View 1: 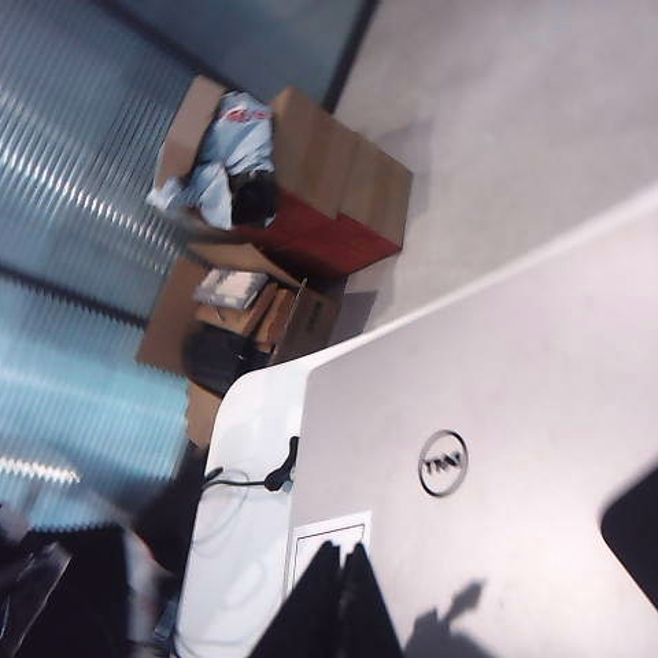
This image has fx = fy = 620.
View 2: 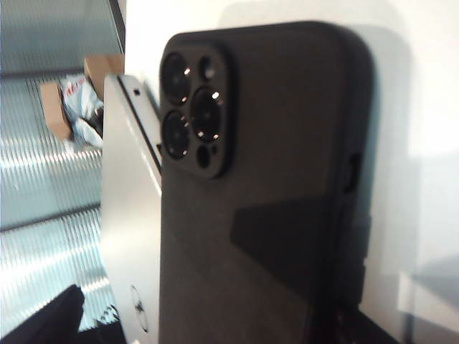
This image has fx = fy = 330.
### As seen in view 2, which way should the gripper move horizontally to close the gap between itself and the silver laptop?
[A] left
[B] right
[A]

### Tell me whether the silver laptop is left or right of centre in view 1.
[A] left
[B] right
[B]

